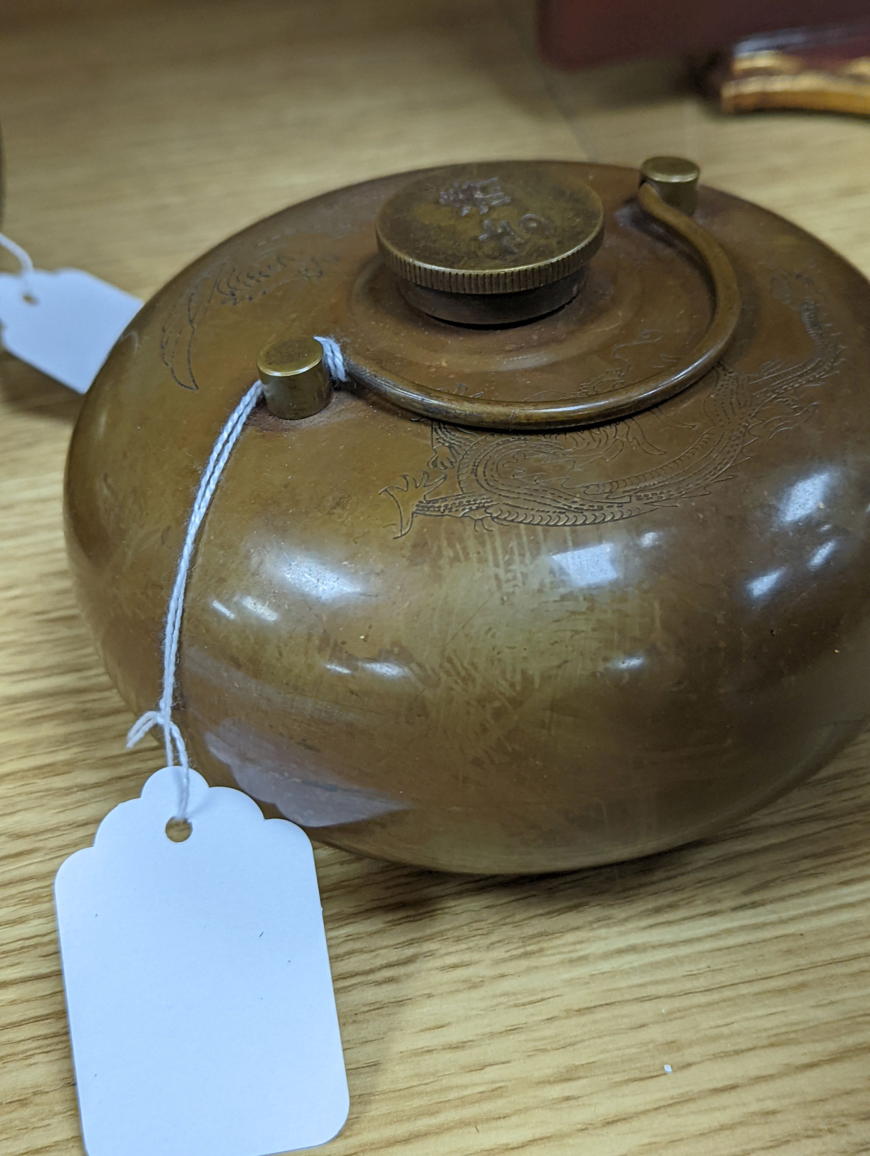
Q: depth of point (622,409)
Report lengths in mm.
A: Around 281 mm.
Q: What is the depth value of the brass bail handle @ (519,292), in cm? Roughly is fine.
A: It's about 30 cm away.
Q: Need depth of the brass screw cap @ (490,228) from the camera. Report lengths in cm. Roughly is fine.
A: Estimated at 30 cm.
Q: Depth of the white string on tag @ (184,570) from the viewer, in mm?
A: 283 mm, roughly.
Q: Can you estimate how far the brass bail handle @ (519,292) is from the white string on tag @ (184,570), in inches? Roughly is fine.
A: Roughly 3 in.
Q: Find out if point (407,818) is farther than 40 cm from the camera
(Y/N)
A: N
